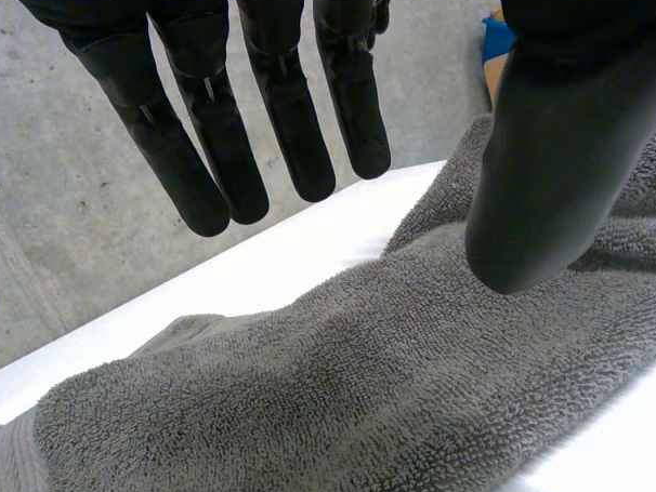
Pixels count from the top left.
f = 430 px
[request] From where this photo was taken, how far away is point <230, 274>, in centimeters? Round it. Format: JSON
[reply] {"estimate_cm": 58}
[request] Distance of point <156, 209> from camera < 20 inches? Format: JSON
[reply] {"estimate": false}
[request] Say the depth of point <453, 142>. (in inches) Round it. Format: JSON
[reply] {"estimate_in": 45}
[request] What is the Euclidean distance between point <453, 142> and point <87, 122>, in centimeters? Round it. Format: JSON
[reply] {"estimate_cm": 89}
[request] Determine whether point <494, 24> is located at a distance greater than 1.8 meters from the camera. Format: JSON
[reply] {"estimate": false}
